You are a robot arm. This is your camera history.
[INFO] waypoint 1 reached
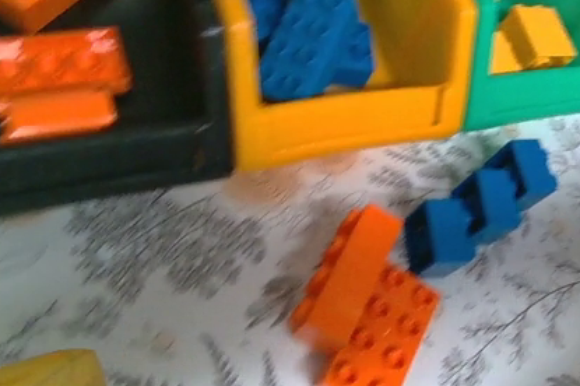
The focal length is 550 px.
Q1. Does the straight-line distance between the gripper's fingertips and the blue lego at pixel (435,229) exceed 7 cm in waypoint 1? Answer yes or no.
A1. Yes

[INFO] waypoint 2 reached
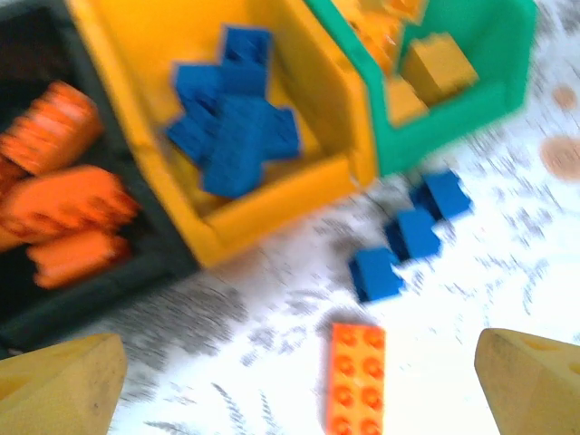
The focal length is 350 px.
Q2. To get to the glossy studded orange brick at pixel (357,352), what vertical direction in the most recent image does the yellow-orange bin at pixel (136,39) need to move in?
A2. down

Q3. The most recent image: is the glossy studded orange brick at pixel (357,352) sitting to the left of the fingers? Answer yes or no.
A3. No

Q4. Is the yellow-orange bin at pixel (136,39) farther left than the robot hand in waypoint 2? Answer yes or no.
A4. Yes

